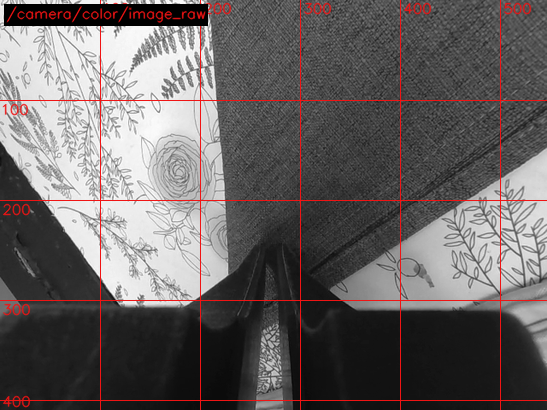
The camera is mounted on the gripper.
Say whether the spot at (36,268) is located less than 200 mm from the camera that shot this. no
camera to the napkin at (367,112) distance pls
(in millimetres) approximately 115 mm
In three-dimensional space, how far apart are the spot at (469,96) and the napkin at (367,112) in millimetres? approximately 31 mm
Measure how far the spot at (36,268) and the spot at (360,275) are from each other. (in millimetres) approximately 261 mm
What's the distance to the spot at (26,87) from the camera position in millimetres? approximately 201 mm
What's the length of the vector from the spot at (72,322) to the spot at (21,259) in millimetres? approximately 302 mm
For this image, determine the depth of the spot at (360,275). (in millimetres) approximately 140 mm
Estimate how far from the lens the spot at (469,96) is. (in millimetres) approximately 102 mm
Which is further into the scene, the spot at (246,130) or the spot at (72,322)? the spot at (246,130)
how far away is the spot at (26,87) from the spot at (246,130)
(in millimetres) approximately 158 mm
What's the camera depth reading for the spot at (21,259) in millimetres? approximately 271 mm
